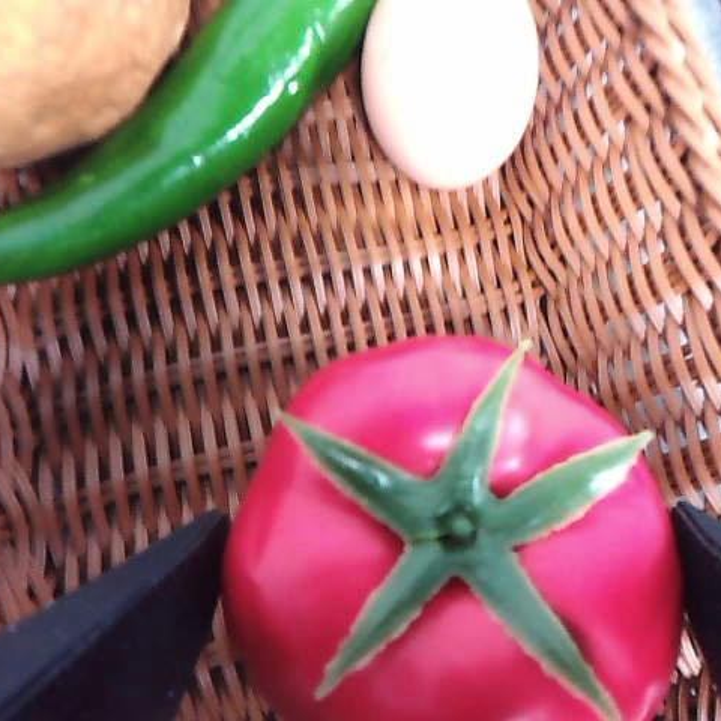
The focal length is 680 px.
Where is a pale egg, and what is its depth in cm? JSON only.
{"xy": [448, 83], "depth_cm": 16.0}
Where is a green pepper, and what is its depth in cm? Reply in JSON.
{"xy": [171, 143], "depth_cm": 15.7}
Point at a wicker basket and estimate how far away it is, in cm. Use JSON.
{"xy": [606, 271], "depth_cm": 16.8}
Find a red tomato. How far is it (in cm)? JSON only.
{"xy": [455, 558], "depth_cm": 9.5}
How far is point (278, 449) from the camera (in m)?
0.105
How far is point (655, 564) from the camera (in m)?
0.103
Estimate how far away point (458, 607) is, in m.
0.094
